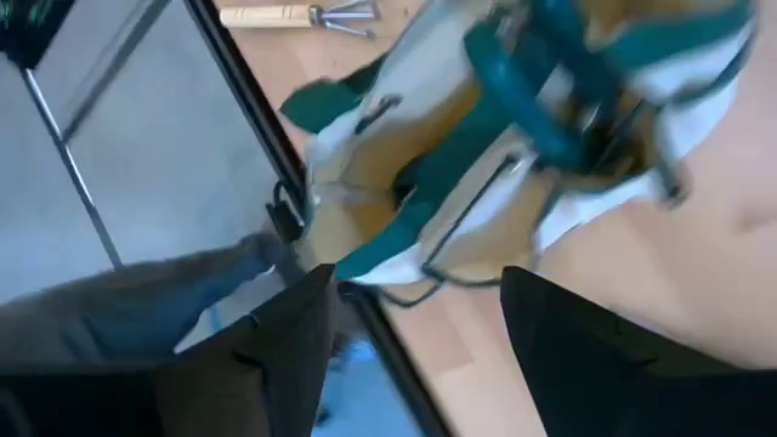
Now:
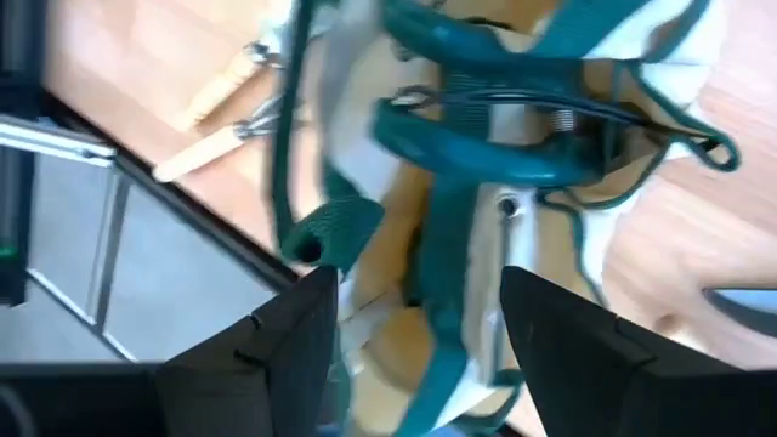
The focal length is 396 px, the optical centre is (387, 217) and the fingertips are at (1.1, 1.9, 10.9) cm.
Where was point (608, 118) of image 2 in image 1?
[617, 136]
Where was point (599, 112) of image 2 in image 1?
[617, 124]
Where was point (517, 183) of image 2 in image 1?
[536, 138]
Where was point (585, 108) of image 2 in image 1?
[610, 116]
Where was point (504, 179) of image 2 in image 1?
[529, 128]
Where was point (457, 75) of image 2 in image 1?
[538, 38]
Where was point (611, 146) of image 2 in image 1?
[606, 156]
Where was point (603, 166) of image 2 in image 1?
[594, 166]
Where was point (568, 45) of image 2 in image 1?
[628, 54]
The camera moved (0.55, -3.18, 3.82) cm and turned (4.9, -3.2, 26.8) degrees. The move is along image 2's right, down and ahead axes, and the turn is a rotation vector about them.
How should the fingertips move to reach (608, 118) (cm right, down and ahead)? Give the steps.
Same point in image 1: (617, 136)
Lens distortion: small
Without the rotation = (617, 136) rotated by (-4.9, 3.2, -26.8) degrees = (586, 68)
Shift in y = 68 − 118 = -50 px
Pixels from centre = 68 − 217 = -149 px
Depth = (focal length × move down − pixels from centre × move ahead) / shift = (396 × (-3.18) − (-149) × 3.82) / (-50) = (-1259.28 − (-569.18)) / (-50) = -690.1 / (-50) = 13.8 cm
Right of the camera = (x − centre x) × depth / focal length = (608 − 387) × 13.8 / 396 = 7.7 cm
Down from the camera = (y − centre y) × depth / focal length = (118 − 217) × 13.8 / 396 = -3.5 cm
Offset = (right, down, depth) − fingertips = (7.7, -3.5, 13.8) − (1.1, 1.9, 10.9) = (6.6, -5.4, 2.9) cm
If I closed now, would that point be between the fingertips? no
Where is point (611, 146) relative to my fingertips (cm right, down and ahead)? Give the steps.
Same point in image 1: (606, 156)
Lens distortion: small
Without the rotation = (606, 156) rotated by (-4.9, 3.2, -26.8) degrees = (586, 90)
Shift in y = 90 − 146 = -56 px
Pixels from centre = 90 − 217 = -127 px
Depth = (focal length × move down − pixels from centre × move ahead) / shift = (396 × (-3.18) − (-127) × 3.82) / (-56) = (-1259.28 − (-485.14)) / (-56) = -774.14 / (-56) = 13.8 cm
Right of the camera = (x − centre x) × depth / focal length = (611 − 387) × 13.8 / 396 = 7.8 cm
Down from the camera = (y − centre y) × depth / focal length = (146 − 217) × 13.8 / 396 = -2.5 cm
Offset = (right, down, depth) − fingertips = (7.8, -2.5, 13.8) − (1.1, 1.9, 10.9) = (6.7, -4.4, 2.9) cm
If I closed now, would that point be between the fingertips? no
